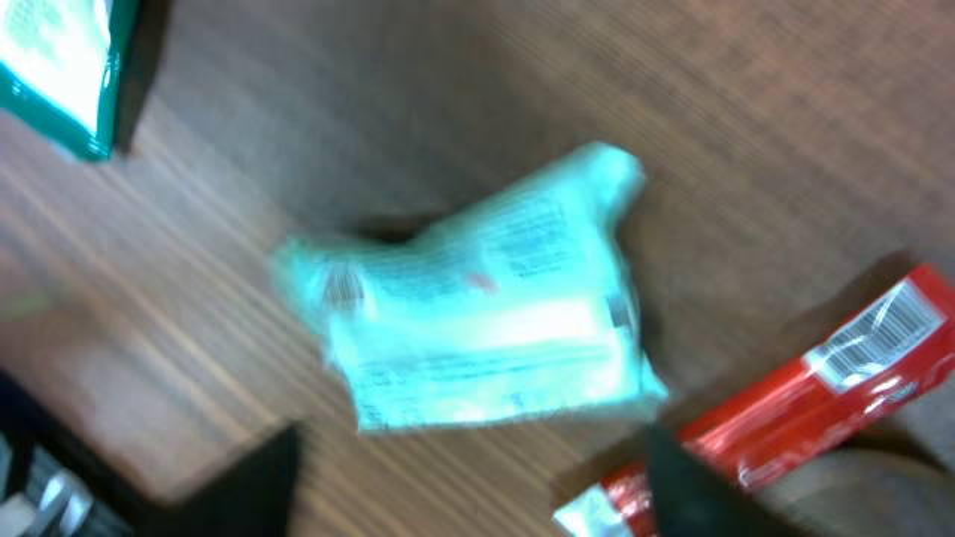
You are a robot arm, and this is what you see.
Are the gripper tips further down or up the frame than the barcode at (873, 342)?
In the frame, the gripper tips appear further down.
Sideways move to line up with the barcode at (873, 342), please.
From here, 4.4 in to the right.
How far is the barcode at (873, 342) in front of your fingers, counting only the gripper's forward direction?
Estimated 1.7 in.
